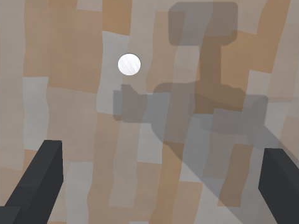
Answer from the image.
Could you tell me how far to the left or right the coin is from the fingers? left 1.8 centimetres
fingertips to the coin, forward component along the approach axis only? 14.1 centimetres
